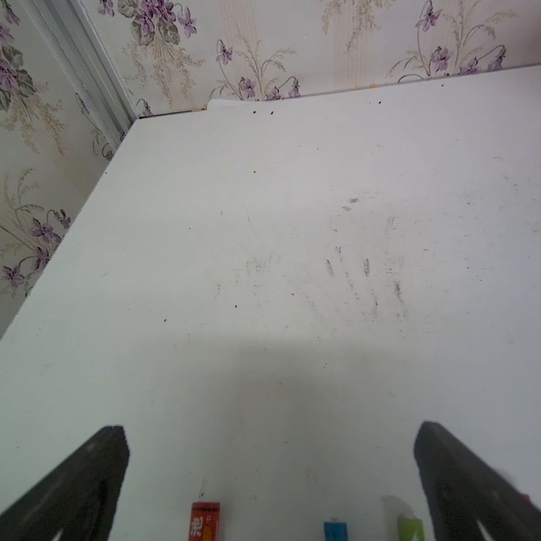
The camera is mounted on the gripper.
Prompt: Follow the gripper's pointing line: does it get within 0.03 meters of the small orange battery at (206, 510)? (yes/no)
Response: no

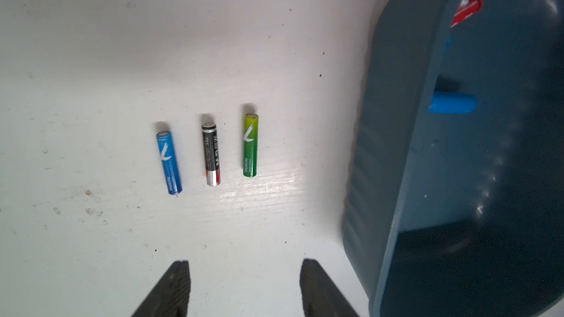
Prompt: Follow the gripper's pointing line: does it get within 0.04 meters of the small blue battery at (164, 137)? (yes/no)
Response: no

